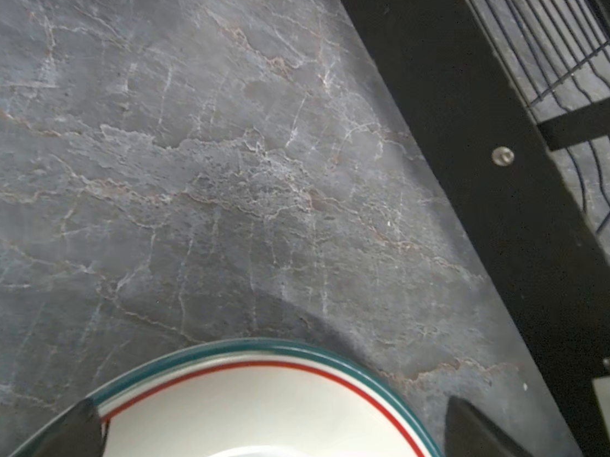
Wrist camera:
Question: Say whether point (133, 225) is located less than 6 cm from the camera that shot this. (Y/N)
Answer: N

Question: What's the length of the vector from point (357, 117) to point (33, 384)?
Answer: 17.9 cm

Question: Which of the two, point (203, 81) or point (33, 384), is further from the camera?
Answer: point (203, 81)

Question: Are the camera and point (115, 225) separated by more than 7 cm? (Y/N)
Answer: Y

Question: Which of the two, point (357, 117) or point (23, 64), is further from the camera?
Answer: point (357, 117)

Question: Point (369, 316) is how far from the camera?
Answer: 18.5 cm

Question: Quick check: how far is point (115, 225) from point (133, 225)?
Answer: 0.6 cm

